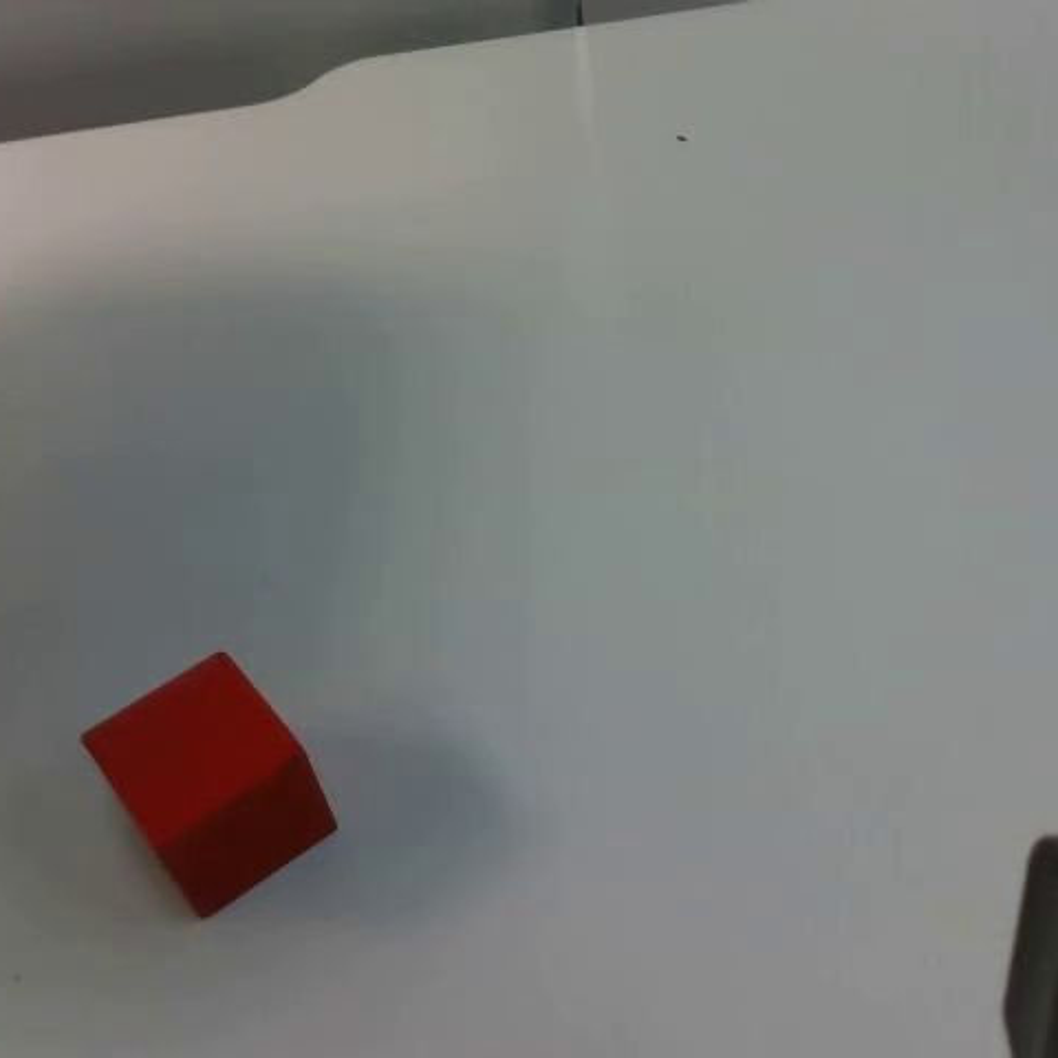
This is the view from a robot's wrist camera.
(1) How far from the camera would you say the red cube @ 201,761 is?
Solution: 39.8 centimetres.
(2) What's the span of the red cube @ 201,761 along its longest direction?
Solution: 6.8 centimetres.
